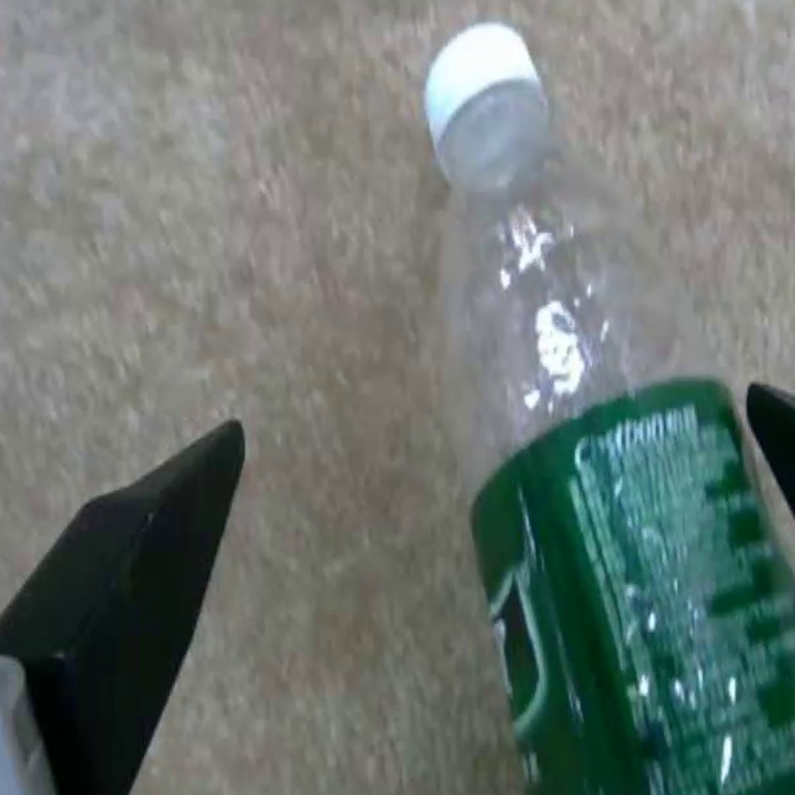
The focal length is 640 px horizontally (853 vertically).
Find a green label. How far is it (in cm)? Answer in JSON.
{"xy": [668, 676], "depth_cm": 9.5}
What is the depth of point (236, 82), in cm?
20.2
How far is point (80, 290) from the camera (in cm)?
17.5
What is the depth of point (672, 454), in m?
0.11
